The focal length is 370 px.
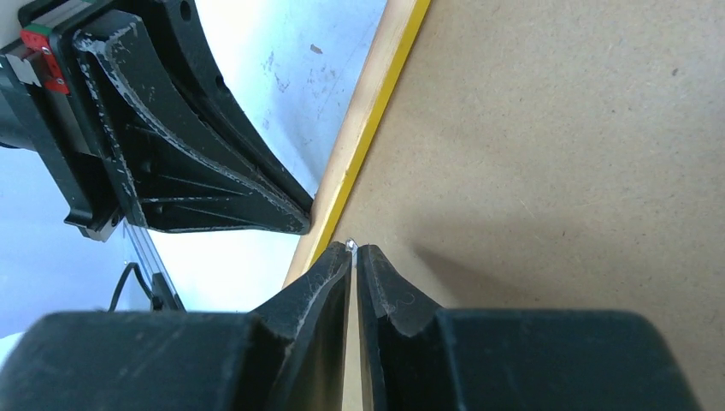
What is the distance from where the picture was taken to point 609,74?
104 mm

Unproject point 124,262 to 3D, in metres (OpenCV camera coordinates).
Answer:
(-0.442, 0.108, 0.691)

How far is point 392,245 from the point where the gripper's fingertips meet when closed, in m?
0.03

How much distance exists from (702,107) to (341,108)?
0.15 m

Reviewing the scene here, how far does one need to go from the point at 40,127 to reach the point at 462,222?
0.513 ft

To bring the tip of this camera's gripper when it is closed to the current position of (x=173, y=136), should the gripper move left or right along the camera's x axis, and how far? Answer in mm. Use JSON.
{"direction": "left", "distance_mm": 68}

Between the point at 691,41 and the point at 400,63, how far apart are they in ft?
0.30

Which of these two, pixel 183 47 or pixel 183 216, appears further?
pixel 183 216

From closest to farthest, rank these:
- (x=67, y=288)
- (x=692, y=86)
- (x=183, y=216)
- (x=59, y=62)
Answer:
(x=692, y=86)
(x=59, y=62)
(x=183, y=216)
(x=67, y=288)

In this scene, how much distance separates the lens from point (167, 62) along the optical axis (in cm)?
14.8

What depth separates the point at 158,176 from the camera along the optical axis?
0.17 metres

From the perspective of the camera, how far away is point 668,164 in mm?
96

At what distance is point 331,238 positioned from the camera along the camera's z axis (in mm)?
202

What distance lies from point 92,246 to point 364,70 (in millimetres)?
682

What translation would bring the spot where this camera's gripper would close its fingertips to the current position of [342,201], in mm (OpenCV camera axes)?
(-6, -20, 38)

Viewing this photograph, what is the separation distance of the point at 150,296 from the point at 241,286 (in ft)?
0.88

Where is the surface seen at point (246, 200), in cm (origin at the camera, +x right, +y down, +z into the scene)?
(-5.5, -0.2, 18.1)

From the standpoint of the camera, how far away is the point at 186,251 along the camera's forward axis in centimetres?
42.5

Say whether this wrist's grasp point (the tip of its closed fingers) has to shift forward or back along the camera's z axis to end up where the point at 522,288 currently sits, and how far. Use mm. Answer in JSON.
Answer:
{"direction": "back", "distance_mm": 24}

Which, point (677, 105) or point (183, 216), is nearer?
point (677, 105)

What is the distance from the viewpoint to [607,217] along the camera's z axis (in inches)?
4.18

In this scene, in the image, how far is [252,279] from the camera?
0.30 metres

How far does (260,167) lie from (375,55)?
0.246 ft

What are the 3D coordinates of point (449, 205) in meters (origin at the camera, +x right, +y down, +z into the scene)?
(0.035, 0.000, 0.144)

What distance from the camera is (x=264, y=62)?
0.843ft

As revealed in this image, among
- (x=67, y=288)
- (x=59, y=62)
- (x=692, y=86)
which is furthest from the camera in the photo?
(x=67, y=288)
